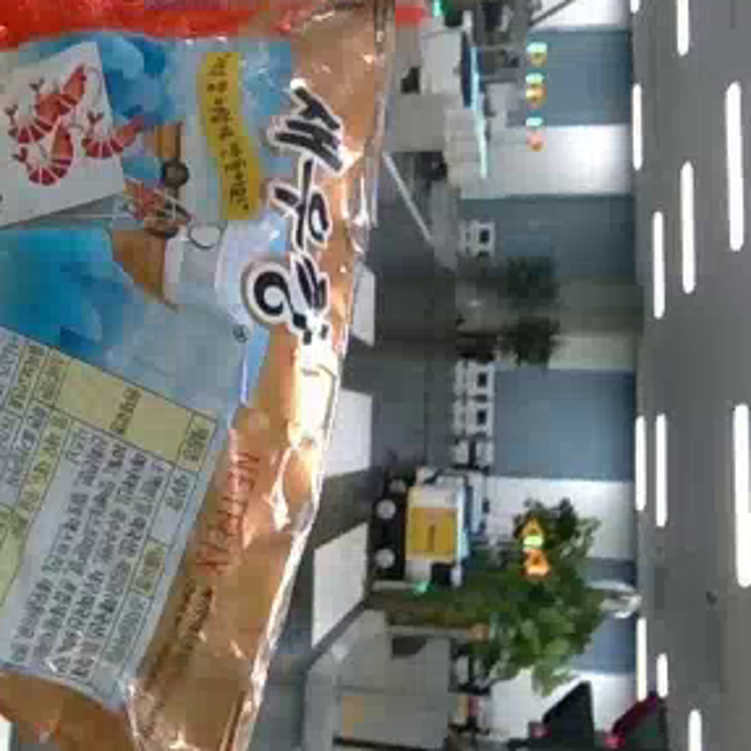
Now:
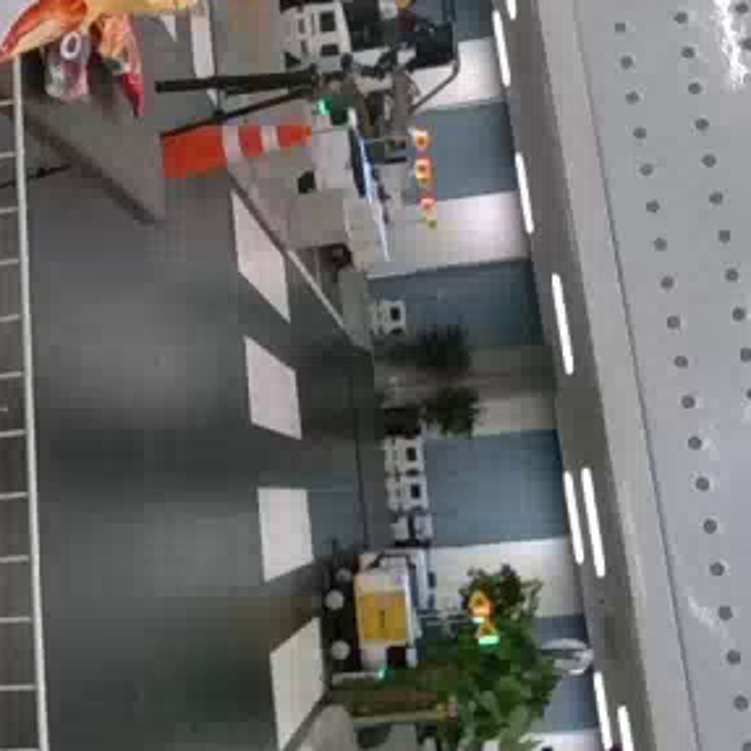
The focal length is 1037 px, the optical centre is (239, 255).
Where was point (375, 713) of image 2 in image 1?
[412, 623]
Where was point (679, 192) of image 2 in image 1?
out of view
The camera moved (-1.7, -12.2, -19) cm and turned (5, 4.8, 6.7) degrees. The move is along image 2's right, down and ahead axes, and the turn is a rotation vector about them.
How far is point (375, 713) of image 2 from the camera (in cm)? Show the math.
Match in image 1: (412, 623)
Lens distortion: small
Without the rotation = (412, 623) rotated by (-5, -4.8, -6.7) degrees = (376, 704)
Parallax in y = 704 − 713 = -9 px, too small to triangulate
Estimated depth ≈ 628.5 cm
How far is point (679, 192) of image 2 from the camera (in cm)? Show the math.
Match in image 1: out of view, so can't triangulate
Estimated depth ≈ 42.1 cm
